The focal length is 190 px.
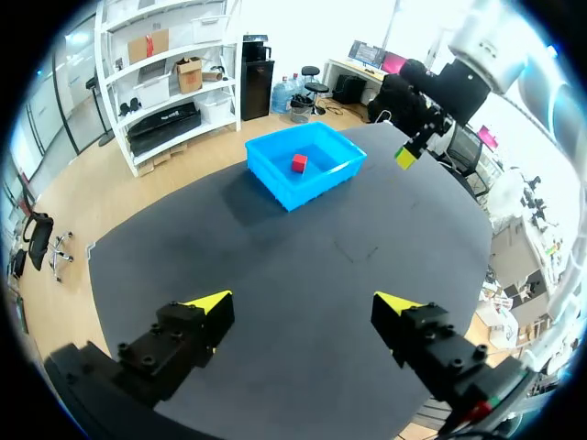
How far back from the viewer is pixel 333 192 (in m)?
0.424

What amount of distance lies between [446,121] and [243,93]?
195.6 centimetres

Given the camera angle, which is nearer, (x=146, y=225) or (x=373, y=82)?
(x=146, y=225)

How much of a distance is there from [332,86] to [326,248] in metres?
2.957

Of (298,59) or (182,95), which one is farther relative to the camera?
(298,59)

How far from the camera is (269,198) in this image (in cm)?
38.5

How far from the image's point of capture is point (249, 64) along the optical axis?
1.279 m

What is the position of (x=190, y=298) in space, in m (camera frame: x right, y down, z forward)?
(-0.176, 0.116, 0.250)

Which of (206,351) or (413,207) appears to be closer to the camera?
(206,351)

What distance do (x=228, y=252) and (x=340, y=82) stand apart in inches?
116.27

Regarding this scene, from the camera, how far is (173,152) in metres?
1.378

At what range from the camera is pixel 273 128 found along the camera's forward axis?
1811 mm

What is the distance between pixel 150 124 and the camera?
1109mm

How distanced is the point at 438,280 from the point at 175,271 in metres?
0.528

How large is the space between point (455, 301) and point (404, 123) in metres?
1.801

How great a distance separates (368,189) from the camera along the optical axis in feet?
1.483

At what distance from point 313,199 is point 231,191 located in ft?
0.566

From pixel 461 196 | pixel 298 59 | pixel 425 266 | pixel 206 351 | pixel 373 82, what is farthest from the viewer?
pixel 373 82

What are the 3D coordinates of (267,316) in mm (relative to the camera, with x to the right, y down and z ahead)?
(-52, 138, 261)

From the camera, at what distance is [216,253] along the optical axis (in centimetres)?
30.3

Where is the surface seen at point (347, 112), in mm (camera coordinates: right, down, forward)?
(637, -1595, 2367)

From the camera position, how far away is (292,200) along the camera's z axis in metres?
0.343

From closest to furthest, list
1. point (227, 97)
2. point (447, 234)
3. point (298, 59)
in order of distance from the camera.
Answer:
point (447, 234) → point (227, 97) → point (298, 59)
